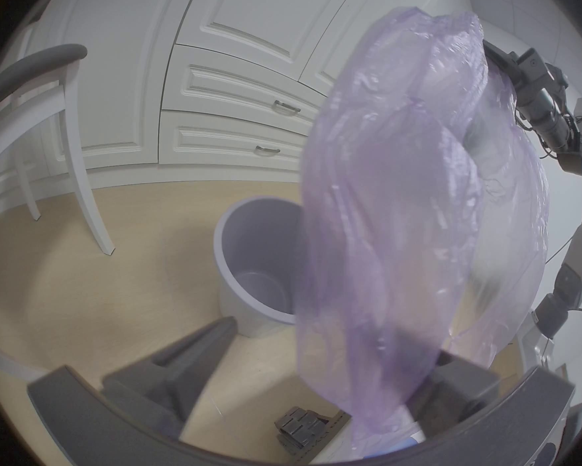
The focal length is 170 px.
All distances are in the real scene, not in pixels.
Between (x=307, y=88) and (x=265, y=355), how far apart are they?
2.673 feet

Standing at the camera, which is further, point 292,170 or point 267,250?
point 292,170

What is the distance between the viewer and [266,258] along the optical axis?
429mm

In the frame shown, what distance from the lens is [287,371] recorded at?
319 mm

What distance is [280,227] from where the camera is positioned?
364mm

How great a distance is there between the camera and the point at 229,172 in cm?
66.0

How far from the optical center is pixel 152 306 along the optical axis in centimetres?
29.8

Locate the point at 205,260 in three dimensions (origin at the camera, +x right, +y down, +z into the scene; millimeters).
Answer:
(-229, 73, 431)

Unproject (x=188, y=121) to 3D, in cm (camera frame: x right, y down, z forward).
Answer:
(-31.3, -33.8, 42.1)

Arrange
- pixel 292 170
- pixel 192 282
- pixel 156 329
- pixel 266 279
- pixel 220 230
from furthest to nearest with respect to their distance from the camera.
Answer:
pixel 292 170
pixel 266 279
pixel 192 282
pixel 156 329
pixel 220 230

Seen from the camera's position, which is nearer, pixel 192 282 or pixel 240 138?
pixel 192 282

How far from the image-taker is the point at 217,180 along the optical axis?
2.175 ft

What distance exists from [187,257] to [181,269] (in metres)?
0.040

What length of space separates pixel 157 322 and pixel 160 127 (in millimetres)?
519

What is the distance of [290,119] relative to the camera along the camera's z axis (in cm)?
58.2

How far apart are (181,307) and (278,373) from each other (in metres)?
0.259

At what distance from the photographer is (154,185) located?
1.676 feet

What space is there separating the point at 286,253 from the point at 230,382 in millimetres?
309

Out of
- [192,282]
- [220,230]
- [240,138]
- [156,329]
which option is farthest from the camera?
[240,138]

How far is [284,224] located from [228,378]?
0.341 metres

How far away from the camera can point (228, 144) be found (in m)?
0.556

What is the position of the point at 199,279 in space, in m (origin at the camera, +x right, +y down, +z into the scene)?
(-0.228, 0.115, 0.390)

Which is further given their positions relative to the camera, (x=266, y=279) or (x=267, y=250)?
(x=266, y=279)
